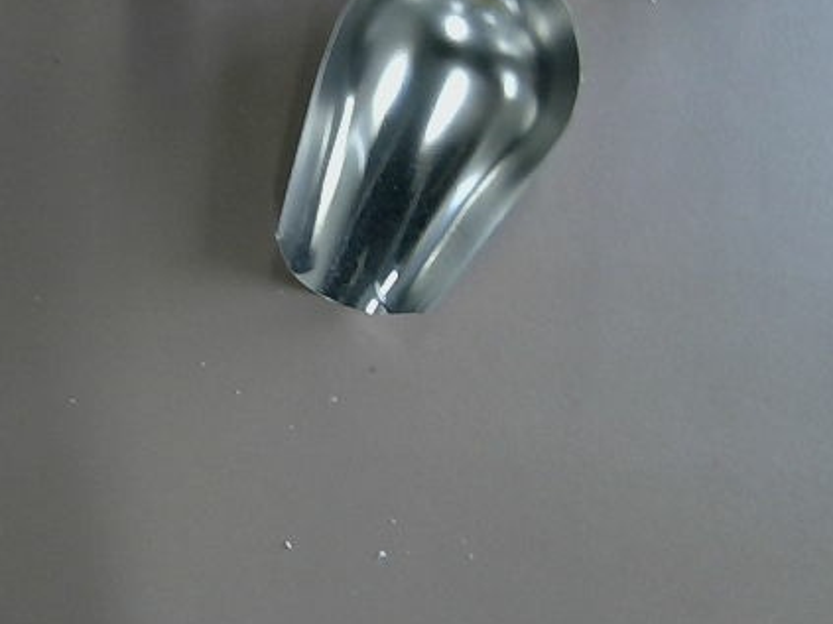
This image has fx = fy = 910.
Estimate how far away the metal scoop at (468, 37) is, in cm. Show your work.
Real span ≈ 8.9 cm
Edges: (355, 0), (578, 74)
Apparent span = √((578 - 355)² + (74 - 0)²) = 235 px
Depth = focal length × real span / apparent span = 910 × 8.9 / 235 = 34.5 cm
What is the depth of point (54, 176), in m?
0.369
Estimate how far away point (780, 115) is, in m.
0.398
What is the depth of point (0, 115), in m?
0.368
